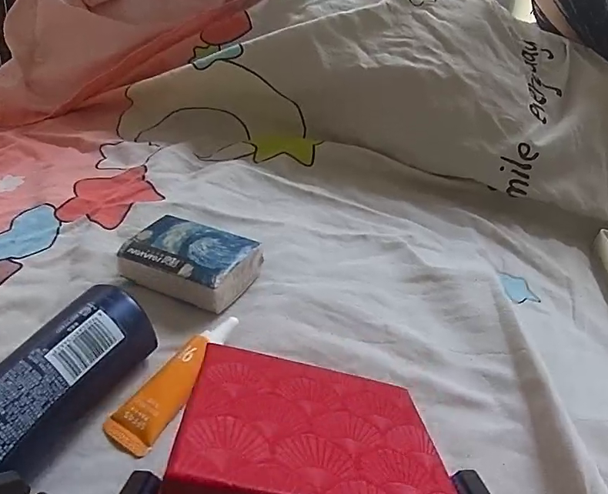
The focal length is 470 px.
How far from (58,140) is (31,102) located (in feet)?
0.288

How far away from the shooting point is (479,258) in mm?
284

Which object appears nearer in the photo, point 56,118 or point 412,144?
point 412,144

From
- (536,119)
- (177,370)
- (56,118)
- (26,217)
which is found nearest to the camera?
(177,370)

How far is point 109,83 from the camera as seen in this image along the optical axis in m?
0.440

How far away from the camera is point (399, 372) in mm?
203

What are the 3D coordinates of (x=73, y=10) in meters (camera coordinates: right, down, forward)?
(-0.232, -0.262, 0.409)

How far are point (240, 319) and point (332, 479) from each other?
0.139 metres

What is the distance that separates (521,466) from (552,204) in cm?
22.9

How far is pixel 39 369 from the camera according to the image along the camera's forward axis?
153 millimetres

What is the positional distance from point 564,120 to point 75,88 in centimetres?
45.5

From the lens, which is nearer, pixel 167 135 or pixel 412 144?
pixel 412 144

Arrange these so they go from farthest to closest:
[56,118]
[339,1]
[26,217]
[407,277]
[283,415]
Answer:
[56,118] → [339,1] → [26,217] → [407,277] → [283,415]

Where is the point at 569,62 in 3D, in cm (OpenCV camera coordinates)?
(24.2, -18.8, 37.3)

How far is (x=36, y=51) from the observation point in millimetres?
435

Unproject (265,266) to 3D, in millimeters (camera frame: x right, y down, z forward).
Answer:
(-21, 11, 257)

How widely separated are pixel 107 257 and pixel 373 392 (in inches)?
7.41

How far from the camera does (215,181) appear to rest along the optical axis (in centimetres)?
33.1

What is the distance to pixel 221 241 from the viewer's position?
240 mm

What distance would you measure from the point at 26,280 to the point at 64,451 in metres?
0.124

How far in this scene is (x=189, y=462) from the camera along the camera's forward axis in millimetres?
84

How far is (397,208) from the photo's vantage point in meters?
0.324

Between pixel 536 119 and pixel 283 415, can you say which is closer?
pixel 283 415
